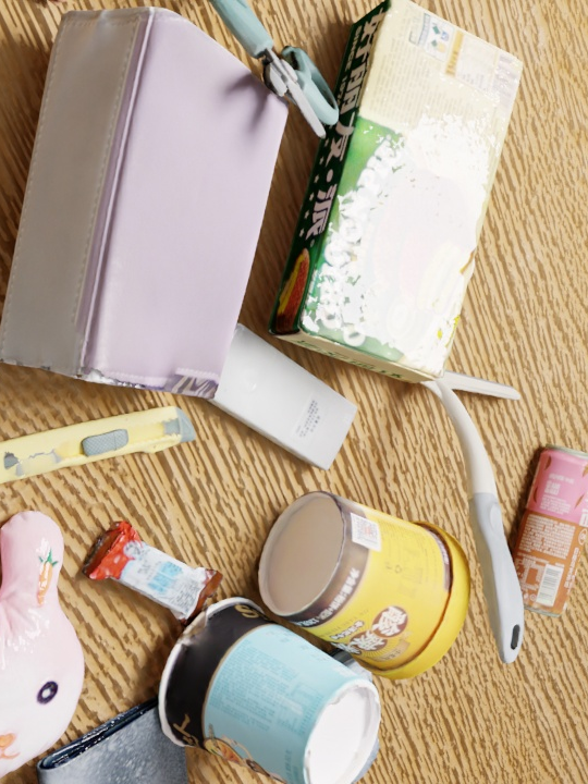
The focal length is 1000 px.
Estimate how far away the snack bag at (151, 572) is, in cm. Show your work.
Endpoints: (95, 543), (205, 604)
Physical span ≈ 8.3 cm
Apparent span = sqrt((205 - 95)^2 + (604 - 543)^2) = 126 px
Depth = focal length * physical span / apparent span = 1000 * 8.3 / 126 = 65.9 cm
